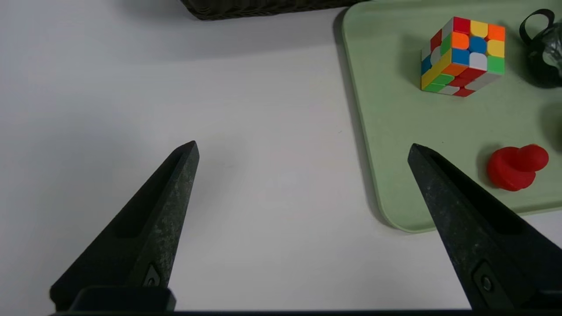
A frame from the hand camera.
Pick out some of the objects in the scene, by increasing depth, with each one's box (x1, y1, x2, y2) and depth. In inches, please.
1. rubik's cube: [421, 17, 505, 97], 10.8 in
2. red plastic object: [487, 144, 549, 191], 11.2 in
3. green tray: [342, 0, 562, 233], 13.2 in

